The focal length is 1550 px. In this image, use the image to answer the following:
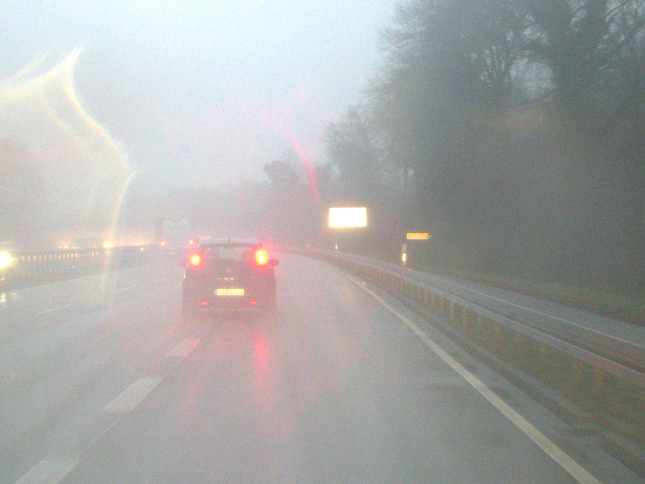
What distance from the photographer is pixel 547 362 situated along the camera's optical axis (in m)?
17.9

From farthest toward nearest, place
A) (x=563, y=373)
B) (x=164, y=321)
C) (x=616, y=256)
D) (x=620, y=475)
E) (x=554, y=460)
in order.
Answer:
(x=616, y=256) → (x=164, y=321) → (x=563, y=373) → (x=554, y=460) → (x=620, y=475)

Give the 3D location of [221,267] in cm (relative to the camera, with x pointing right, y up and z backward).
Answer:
(-170, -43, -2611)

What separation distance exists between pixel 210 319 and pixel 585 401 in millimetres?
13076

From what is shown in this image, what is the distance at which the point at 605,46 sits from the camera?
63.9m

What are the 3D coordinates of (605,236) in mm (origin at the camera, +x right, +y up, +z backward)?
(9165, 184, -50264)

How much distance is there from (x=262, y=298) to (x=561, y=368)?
10170 mm

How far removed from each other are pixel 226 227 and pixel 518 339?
22.1 feet

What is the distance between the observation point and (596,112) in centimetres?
6390

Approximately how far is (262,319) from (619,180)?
26.1m

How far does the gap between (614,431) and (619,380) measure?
3.36m

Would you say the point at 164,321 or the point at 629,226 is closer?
the point at 164,321

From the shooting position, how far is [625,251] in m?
45.1

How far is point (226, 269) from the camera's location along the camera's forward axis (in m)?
26.1

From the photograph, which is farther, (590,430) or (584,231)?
(584,231)

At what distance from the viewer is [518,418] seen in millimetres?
13583

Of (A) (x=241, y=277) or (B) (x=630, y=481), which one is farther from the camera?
(A) (x=241, y=277)

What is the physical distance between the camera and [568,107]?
210ft

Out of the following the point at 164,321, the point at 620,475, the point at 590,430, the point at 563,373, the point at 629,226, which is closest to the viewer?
the point at 620,475

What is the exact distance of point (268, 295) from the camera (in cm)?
2613

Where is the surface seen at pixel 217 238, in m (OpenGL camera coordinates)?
(-1.77, 0.06, -26.15)

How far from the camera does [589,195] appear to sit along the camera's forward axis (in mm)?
50296

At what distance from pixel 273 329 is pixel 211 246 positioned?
5.73 feet
